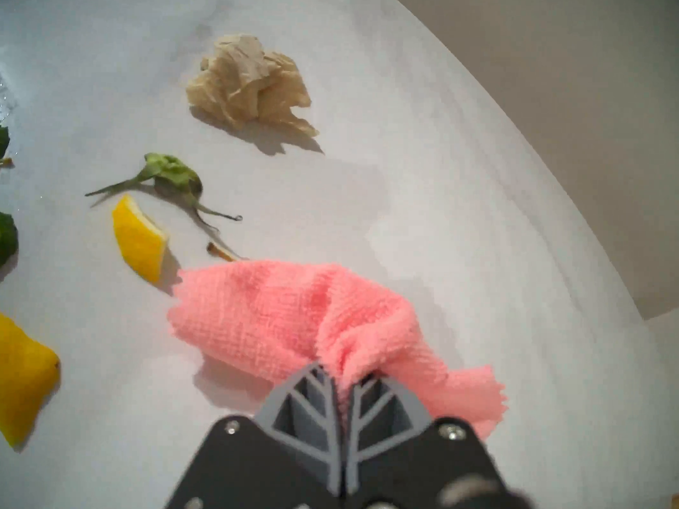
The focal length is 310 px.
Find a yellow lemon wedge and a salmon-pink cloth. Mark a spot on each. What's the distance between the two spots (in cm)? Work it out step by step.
Yellow lemon wedge: at (142, 243), depth ~ 10.7 cm
Salmon-pink cloth: at (267, 318), depth ~ 11.5 cm
Difference in the image plane ~ 5.2 cm
Depth difference = 11.5 - 10.7 = 0.8 cm
Total distance = sqrt(difference in the image plane**2 + depth difference**2) = sqrt(5.2**2 + 0.8**2) = 5.3 cm
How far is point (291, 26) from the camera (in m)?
0.25
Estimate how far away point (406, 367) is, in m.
0.10
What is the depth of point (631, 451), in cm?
31.4
